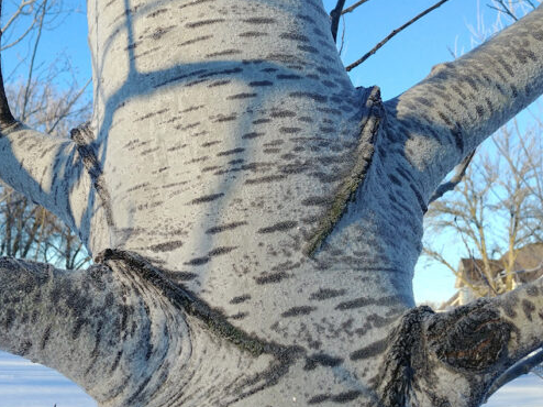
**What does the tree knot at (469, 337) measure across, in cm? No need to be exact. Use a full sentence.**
The tree knot at (469, 337) is approximately 6 cm in width.

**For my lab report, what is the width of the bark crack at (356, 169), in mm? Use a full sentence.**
In reality, the bark crack at (356, 169) is 12 mm wide.

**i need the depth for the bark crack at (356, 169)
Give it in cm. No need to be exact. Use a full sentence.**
Relative to the camera, the bark crack at (356, 169) sits at a depth of 68 cm.

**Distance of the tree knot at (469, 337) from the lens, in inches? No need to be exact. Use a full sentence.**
Looking through the camera, the tree knot at (469, 337) is about 24 in away.

